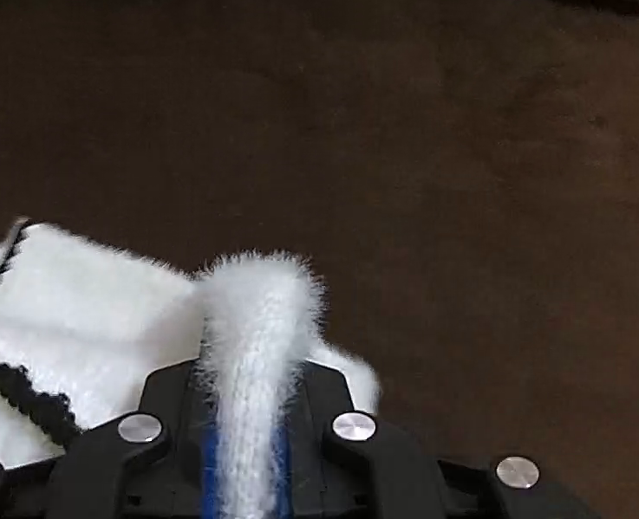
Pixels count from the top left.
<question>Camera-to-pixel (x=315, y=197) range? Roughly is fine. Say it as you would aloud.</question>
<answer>Thirty-six centimetres.</answer>
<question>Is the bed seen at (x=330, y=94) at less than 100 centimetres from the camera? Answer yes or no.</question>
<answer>Yes.</answer>
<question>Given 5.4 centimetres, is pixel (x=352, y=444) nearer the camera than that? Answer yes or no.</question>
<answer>No.</answer>
